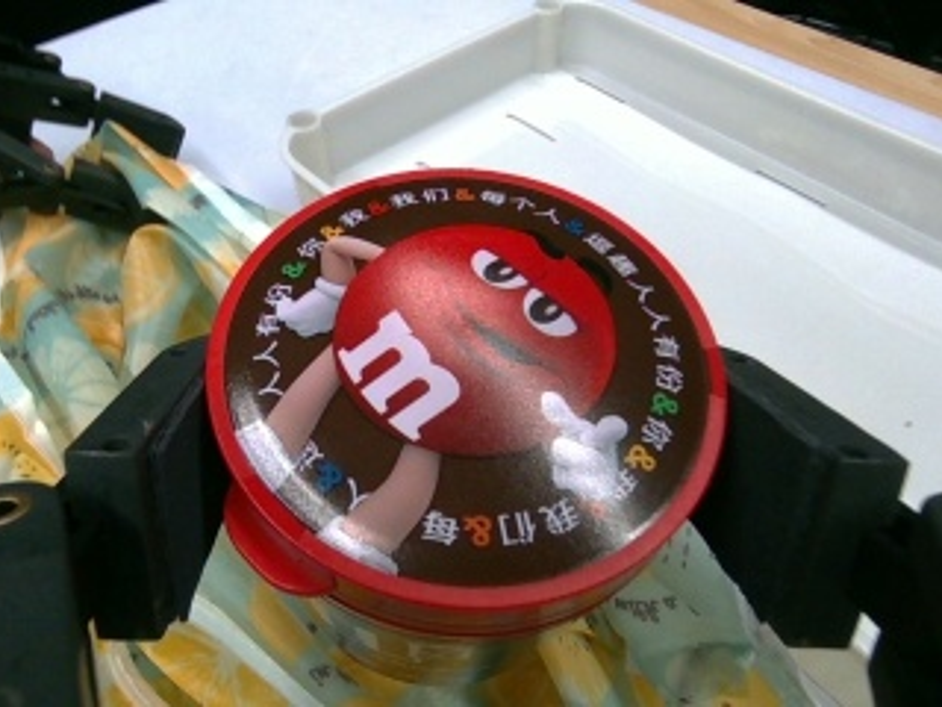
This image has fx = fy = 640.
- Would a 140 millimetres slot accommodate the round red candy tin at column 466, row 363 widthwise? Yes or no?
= Yes
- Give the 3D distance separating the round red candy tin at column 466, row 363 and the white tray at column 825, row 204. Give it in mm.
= 288
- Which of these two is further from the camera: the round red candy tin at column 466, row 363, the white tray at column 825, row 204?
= white tray
